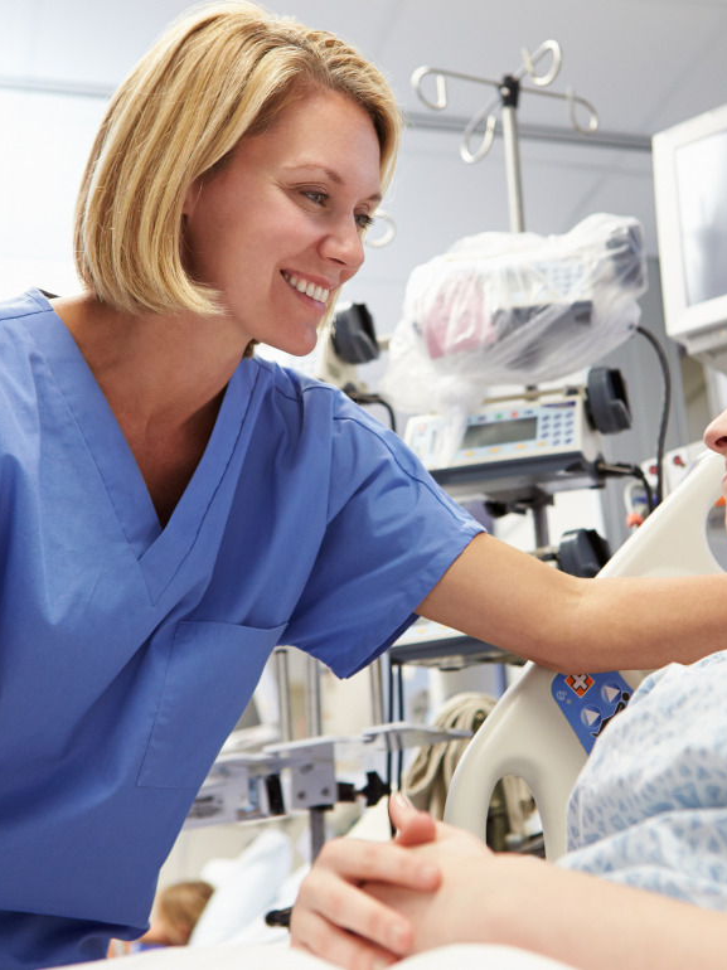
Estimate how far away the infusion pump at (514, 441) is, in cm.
197.1
